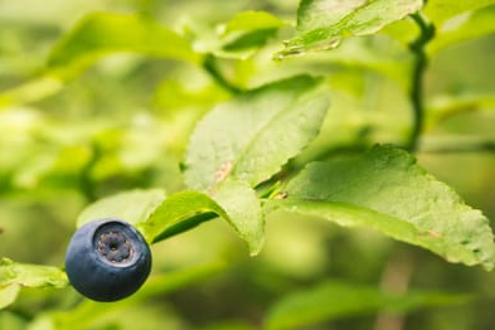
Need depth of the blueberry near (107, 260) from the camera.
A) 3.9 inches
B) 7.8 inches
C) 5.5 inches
A)

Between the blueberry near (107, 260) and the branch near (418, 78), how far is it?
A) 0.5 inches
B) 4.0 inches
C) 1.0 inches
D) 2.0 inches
D)

